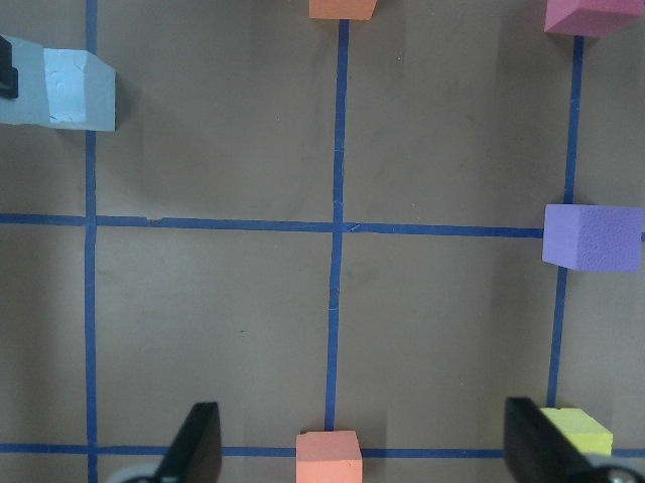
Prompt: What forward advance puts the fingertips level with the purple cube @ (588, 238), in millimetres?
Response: roughly 267 mm

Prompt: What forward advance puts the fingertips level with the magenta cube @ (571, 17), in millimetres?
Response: roughly 293 mm

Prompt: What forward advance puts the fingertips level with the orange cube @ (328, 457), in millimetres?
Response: roughly 264 mm

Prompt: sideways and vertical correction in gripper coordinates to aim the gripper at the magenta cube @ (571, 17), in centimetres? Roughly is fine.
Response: 21 cm right, 23 cm up

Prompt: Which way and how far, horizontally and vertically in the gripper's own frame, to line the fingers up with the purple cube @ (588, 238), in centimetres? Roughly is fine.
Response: 22 cm right, 3 cm up

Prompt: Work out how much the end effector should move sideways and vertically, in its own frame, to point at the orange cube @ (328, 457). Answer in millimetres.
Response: 10 mm left, 176 mm down

